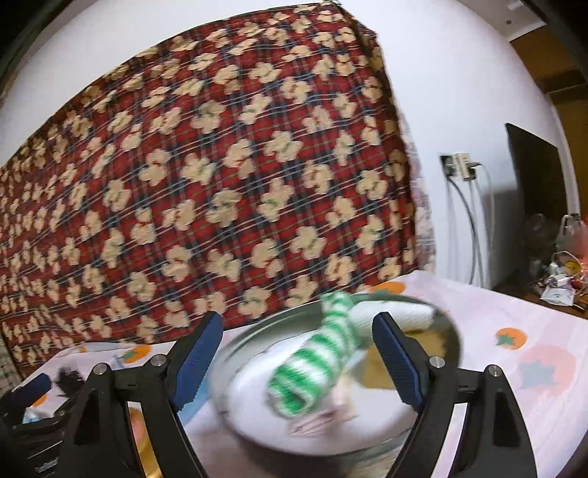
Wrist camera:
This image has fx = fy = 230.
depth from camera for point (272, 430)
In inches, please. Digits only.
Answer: 6.8
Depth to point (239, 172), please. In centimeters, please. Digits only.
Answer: 41.1
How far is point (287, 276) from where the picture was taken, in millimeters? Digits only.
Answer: 483
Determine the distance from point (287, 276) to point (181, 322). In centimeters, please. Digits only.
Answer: 26.8
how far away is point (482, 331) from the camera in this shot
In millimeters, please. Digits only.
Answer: 220
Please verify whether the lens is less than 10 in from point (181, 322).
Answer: Nope
